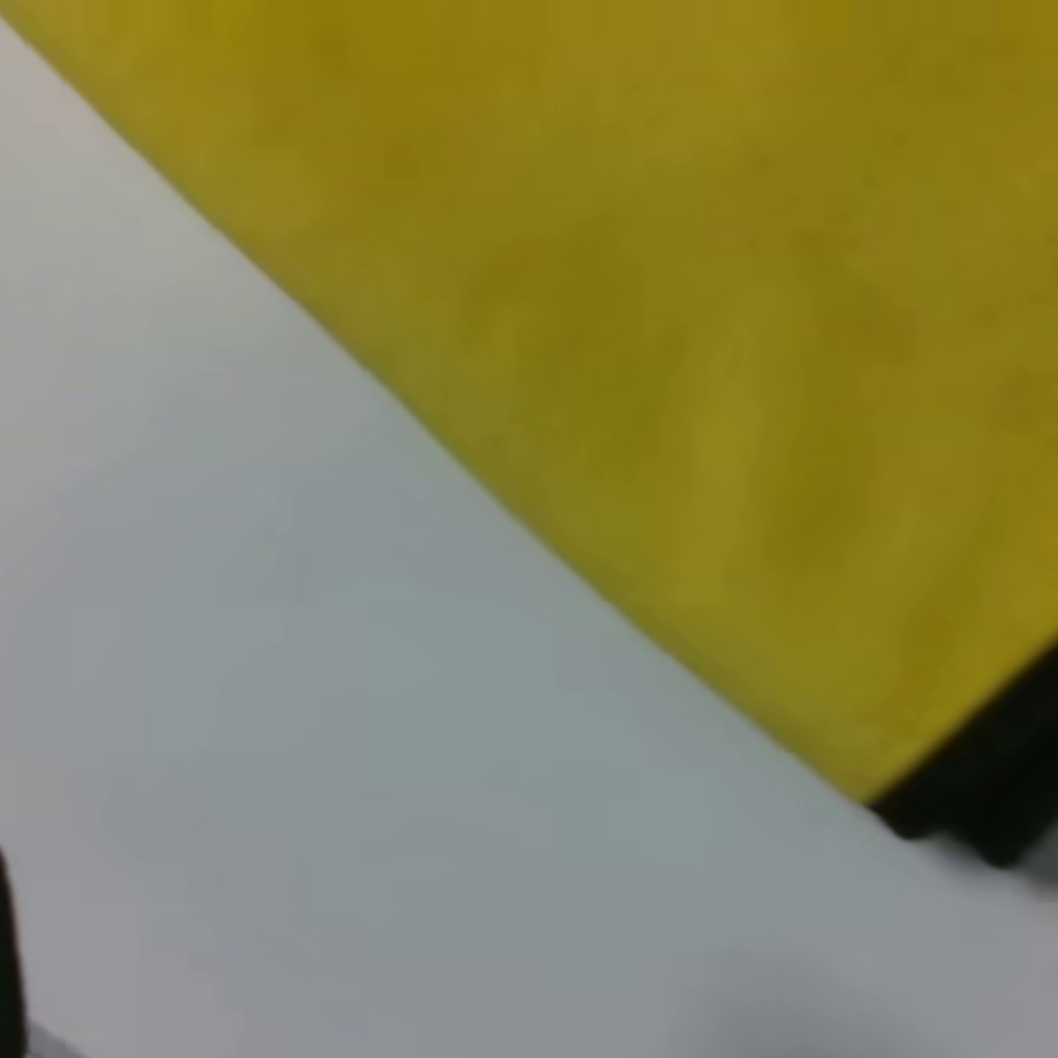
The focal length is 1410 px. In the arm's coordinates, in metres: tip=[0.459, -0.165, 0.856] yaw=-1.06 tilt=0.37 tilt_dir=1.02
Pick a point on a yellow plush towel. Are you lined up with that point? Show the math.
Yellow plush towel: pixel (842, 318)
Going straight down, the gripper lands at: (676, 697)
Error right in the picture ≈ 0.026 m
Error up in the picture ≈ 0.061 m
Picture right, in the arm's axes = (cos(yaw), sin(yaw)) = (cos(-1.06), sin(-1.06)) = (0.489, -0.872)
Picture up, in the arm's axes = (-sin(yaw), cos(yaw)) = (0.872, 0.489)
Move = error right × picture right + error up × picture up = 0.026 × (0.489, -0.872) + 0.061 × (0.872, 0.489) = (0.066, 0.007) m
Goal = tip + move = (0.459, -0.165) + (0.066, 0.007) = (0.525, -0.158) m
Length of the move = √(0.066² + 0.007²) = 0.066 m
Lined up (within 0.02 m)? 0.066 ≥ 0.02, so no
